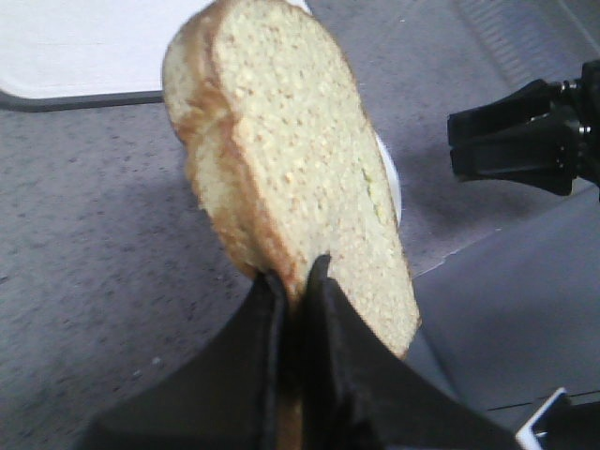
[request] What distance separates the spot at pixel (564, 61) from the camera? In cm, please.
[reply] Maybe 77.6 cm.
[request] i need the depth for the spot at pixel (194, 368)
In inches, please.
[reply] Around 2.9 in.
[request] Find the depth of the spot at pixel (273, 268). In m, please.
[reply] The depth is 0.115 m.
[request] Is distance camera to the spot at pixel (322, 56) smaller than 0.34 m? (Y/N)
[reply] Y
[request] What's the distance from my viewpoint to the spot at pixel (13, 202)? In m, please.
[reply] Approximately 0.270 m.
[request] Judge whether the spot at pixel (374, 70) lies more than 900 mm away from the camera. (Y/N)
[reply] N
